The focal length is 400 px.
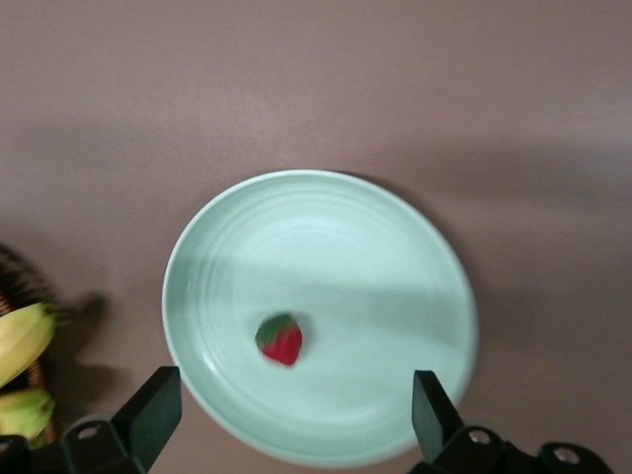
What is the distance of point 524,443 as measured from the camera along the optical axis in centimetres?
25.4

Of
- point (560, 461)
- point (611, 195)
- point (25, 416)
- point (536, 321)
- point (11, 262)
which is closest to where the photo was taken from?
point (560, 461)

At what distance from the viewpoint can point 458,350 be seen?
23.2cm

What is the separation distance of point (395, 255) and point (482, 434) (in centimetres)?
14.3

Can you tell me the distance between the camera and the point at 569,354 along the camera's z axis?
237 mm

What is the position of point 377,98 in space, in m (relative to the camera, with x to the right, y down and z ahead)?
(0.036, -0.080, 0.228)

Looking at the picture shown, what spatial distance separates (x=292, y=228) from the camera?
0.251 m

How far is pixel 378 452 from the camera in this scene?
256mm

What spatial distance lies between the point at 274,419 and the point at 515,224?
0.205 meters

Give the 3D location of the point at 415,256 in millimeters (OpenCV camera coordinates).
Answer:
(59, 12, 234)

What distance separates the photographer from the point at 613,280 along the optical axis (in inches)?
8.78

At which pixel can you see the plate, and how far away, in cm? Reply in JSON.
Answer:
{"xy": [350, 250], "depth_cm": 24.6}

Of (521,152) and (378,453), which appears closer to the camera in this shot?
(521,152)

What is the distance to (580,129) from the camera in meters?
0.210

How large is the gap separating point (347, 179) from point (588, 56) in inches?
5.51

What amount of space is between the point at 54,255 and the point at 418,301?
0.268 metres

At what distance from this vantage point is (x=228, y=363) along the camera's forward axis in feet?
0.913
